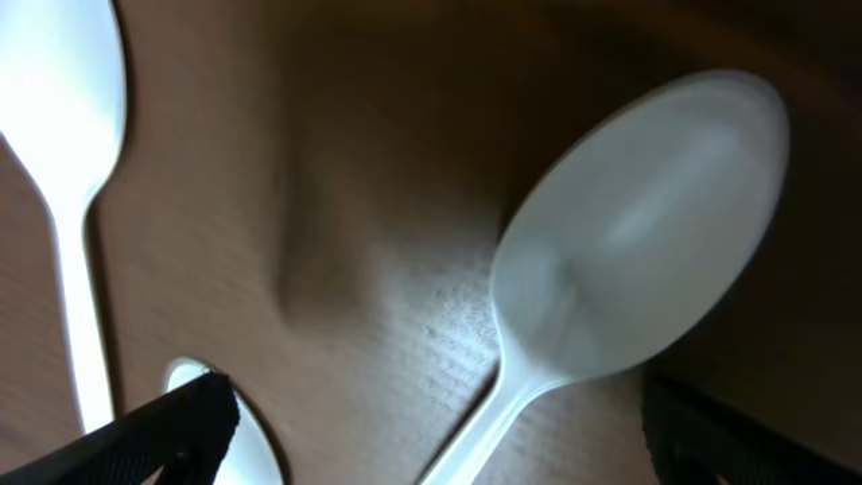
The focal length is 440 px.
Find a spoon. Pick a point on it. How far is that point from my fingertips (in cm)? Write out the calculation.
Where the fingertips would meet: pixel (430, 398), depth ≈ 9.5 cm
Spoon: pixel (636, 231), depth ≈ 8.5 cm
Forward = object depth - fingertip depth = 8.5 - 9.5 = -1.0 cm
Right of the fingertips ≈ 4.0 cm
Down from the fingertips ≈ -3.6 cm
Straight-line distance = √(forward² + right² + down²) = √((-1.0)² + 4.0² + (-3.6)²) = 5.5 cm
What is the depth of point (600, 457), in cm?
10.6
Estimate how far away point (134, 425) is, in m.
0.07
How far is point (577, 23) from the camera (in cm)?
7.5
